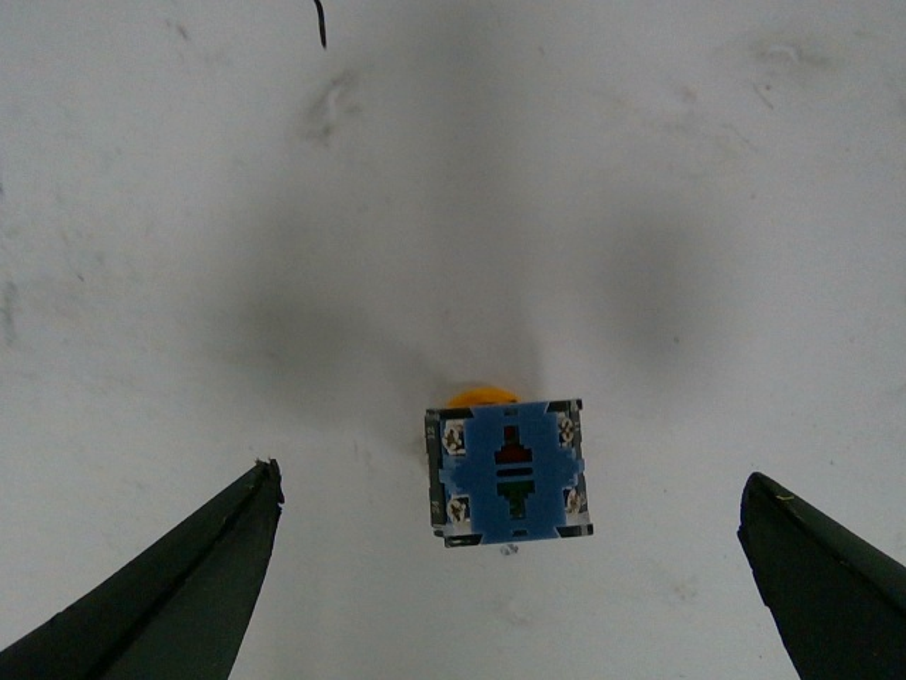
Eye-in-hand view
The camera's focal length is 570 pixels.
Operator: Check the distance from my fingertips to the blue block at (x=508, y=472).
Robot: About 0.024 meters.
